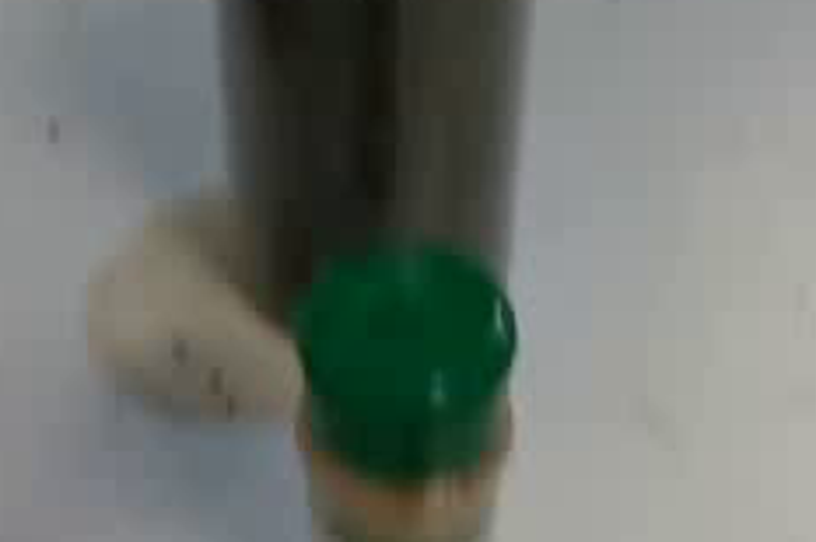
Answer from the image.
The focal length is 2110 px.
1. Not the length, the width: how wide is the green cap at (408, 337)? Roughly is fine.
Somewhere near 3 cm.
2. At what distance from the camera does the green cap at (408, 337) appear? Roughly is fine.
Looks like 35 cm.
